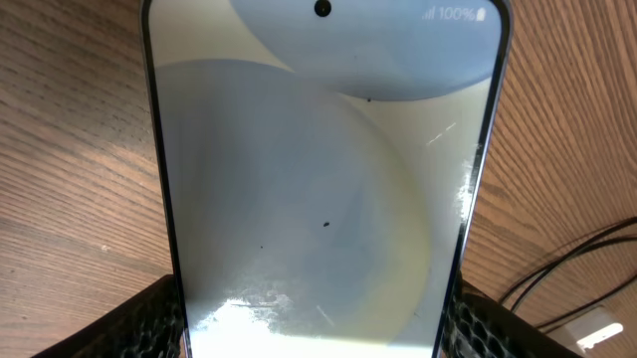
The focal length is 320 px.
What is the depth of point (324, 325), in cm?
8.8
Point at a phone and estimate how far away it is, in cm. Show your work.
Position in the image: (323, 98)
Endpoints: (161, 179), (479, 179)
Size in pixels = 479 - 161 = 318 px
Physical size: about 7.1 cm
Distance from the camera = focal length * physical size / size in pixels = 320 * 7.1 / 318 = 7.1 cm
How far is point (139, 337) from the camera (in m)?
0.07
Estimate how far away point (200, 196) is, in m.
0.07
